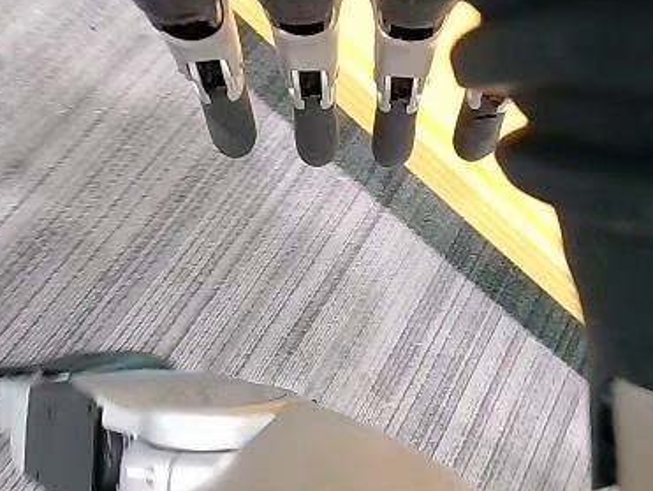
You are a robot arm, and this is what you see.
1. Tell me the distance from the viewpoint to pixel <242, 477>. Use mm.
I'd estimate 171 millimeters.
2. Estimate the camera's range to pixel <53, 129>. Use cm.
Around 51.0 centimeters.
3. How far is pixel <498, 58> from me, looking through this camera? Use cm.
Pixel <498, 58> sits about 6.3 centimeters away.
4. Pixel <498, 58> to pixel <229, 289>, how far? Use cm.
I'd say 48.5 centimeters.
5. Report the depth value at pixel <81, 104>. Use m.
Roughly 0.520 meters from the viewpoint.
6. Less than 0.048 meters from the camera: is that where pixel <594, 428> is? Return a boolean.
false
